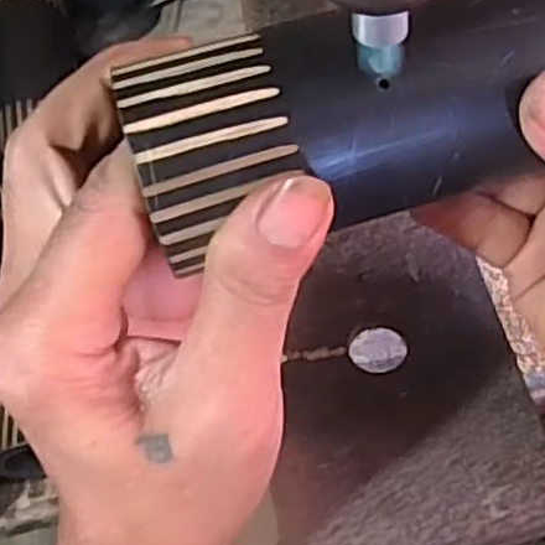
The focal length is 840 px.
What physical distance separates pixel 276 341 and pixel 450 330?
125 millimetres

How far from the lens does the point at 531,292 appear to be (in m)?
0.271

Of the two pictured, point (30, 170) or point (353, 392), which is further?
point (353, 392)

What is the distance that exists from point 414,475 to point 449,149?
0.128 metres

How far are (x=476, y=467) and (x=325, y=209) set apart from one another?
0.132 metres

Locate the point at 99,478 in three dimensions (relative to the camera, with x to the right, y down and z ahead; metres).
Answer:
(-0.041, 0.049, 0.212)

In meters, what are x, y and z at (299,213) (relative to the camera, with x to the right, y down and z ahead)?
(0.006, -0.014, 0.196)

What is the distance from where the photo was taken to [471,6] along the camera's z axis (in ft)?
0.638

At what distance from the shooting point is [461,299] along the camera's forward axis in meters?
0.323

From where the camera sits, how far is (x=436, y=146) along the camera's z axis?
0.206m

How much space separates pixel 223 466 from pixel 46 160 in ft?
0.304

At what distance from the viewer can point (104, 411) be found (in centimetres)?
21.1

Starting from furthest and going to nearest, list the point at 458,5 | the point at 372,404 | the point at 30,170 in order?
1. the point at 372,404
2. the point at 30,170
3. the point at 458,5

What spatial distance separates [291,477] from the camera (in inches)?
11.52

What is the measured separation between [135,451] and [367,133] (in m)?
0.094

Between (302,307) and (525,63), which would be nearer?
(525,63)

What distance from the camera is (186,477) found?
0.693ft

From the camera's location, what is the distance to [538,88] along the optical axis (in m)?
0.198

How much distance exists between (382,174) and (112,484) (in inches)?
3.92

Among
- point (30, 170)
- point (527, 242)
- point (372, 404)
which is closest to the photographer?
point (30, 170)

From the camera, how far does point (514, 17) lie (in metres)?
0.201

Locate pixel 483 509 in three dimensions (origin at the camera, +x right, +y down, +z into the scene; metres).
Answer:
(0.070, 0.078, 0.279)

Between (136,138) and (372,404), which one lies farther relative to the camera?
(372,404)
